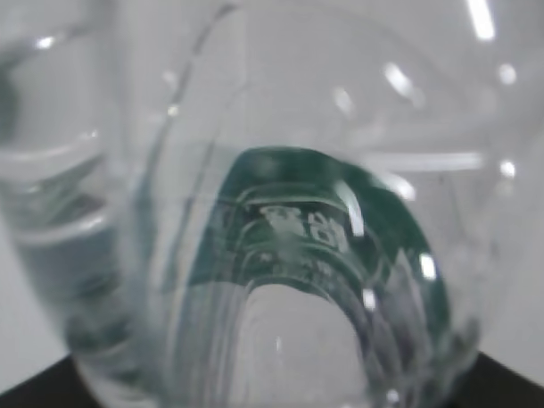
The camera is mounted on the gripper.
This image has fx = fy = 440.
- What's the camera's distance to the point at [28, 294]?
1: 0.509 metres 2: 0.770 metres 3: 0.336 metres
- 3
- Say how far the point at [28, 294] is from the point at [25, 336].
1: 0.057 metres 2: 0.107 metres 3: 0.201 metres 4: 0.031 metres
- 4
- Less than 0.81 metres between the lens and the point at [25, 336]?
1: Yes 2: No
- 1
- what is distance of the point at [533, 264] to the camera
1: 0.483 metres 2: 0.275 metres
- 2
- Say the depth of the point at [539, 314].
1: 0.266 metres 2: 0.560 metres 3: 0.127 metres
- 1
- For this image, determine the depth of the point at [533, 326].
1: 0.148 metres 2: 0.265 metres 3: 0.475 metres 4: 0.852 metres
- 2
